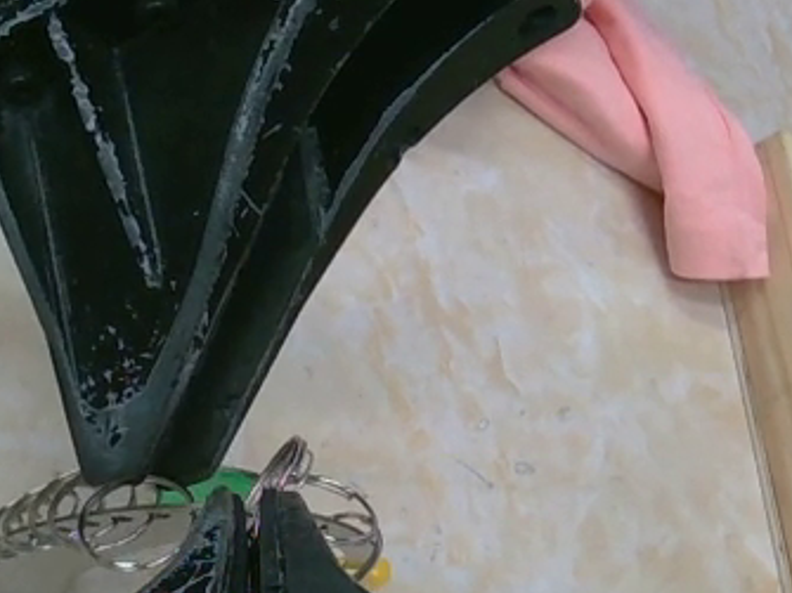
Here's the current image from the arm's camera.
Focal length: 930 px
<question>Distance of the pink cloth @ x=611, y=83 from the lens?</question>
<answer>Close to 44.4 cm.</answer>
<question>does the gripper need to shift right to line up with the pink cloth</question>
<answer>yes</answer>
